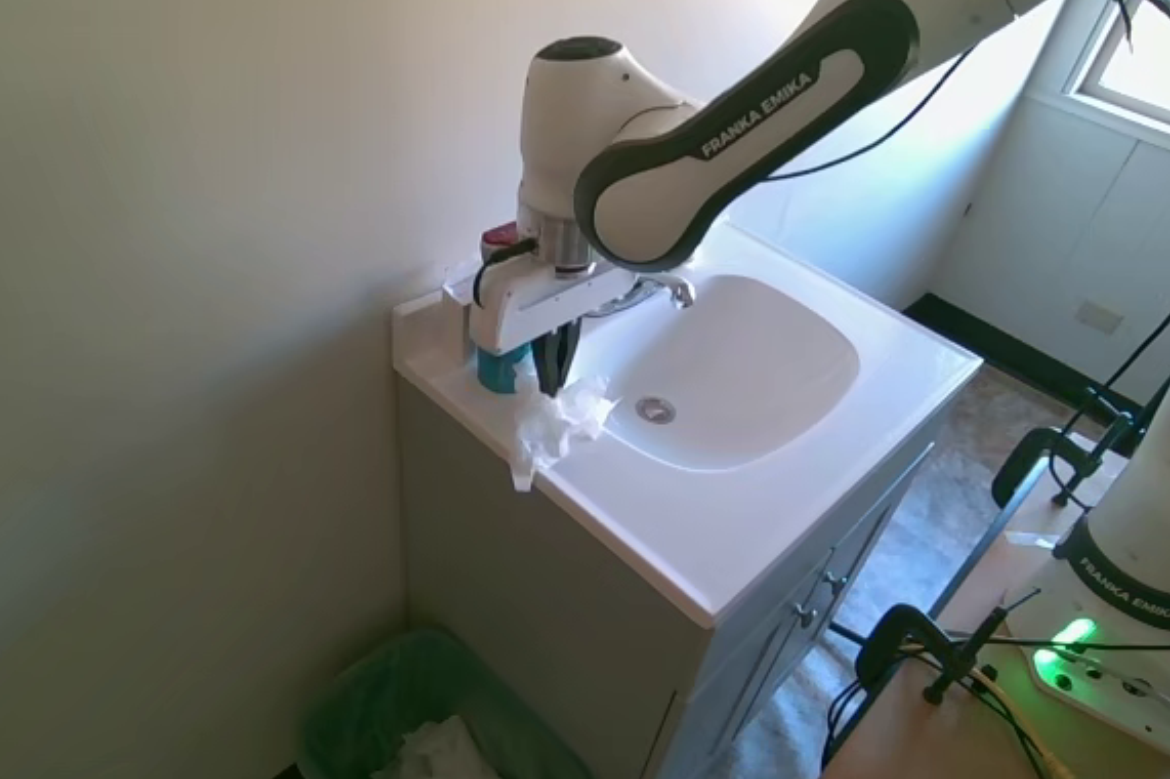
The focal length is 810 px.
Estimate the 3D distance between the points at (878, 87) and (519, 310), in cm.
34.6
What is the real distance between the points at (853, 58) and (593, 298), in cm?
35.2
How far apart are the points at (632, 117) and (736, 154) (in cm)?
13.5
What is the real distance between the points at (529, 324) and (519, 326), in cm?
1.3
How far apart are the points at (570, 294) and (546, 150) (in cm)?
15.2
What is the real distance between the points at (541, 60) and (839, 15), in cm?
23.3
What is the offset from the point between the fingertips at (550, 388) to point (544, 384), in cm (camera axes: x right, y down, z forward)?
-0.6, -0.4, -1.3
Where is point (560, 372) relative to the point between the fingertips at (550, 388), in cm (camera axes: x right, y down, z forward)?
1.2, -1.6, -2.2
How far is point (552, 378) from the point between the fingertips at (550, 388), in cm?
3.1
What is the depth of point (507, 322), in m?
0.726
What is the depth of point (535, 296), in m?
0.740
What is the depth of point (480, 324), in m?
0.725
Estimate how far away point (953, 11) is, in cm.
50.7
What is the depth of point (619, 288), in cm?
82.7
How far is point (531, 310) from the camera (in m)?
0.743
